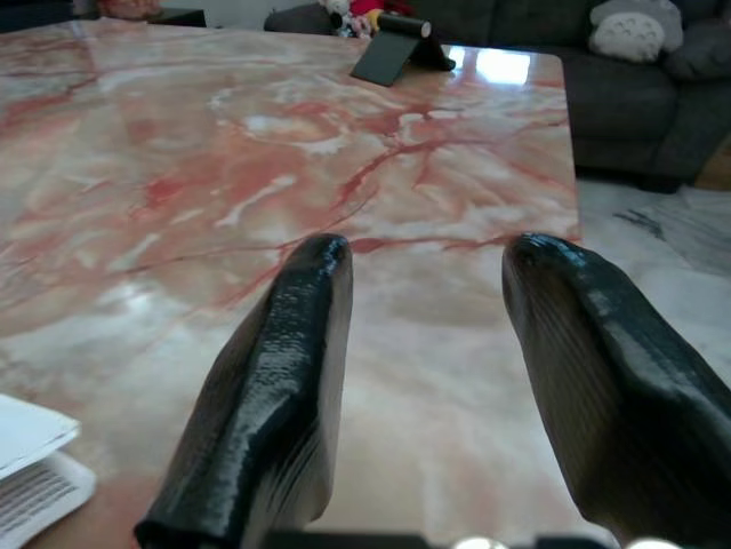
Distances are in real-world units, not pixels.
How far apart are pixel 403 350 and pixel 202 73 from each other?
1.651ft

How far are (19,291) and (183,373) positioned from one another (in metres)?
0.113

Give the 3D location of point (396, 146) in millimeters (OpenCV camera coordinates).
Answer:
(26, -101, 390)

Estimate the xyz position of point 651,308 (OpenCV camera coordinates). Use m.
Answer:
(0.041, 0.006, 0.067)

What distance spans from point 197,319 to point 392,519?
127 millimetres

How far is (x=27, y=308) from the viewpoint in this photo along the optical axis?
0.229m

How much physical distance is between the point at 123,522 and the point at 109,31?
0.915 m

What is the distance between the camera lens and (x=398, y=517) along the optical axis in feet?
0.496

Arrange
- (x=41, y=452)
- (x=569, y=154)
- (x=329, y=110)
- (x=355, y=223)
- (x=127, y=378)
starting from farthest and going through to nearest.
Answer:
(x=329, y=110)
(x=569, y=154)
(x=355, y=223)
(x=127, y=378)
(x=41, y=452)

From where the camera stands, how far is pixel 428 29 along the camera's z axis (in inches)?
20.67

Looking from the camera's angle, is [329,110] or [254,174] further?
[329,110]

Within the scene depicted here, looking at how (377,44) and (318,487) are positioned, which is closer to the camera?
(318,487)

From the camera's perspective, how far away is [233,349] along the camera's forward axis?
0.212 ft

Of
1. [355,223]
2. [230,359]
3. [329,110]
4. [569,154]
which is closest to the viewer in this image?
[230,359]

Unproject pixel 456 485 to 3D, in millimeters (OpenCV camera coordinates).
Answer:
(31, 74, 160)

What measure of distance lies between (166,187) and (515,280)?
29.9 centimetres

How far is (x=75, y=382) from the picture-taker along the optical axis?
0.192m

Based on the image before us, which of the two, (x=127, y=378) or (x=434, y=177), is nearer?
(x=127, y=378)

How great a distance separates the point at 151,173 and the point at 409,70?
0.359 metres

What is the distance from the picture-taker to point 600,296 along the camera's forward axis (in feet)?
0.223

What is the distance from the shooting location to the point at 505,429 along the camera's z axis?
0.177 m

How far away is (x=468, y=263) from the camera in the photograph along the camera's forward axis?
10.29 inches

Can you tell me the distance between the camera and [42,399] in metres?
0.186
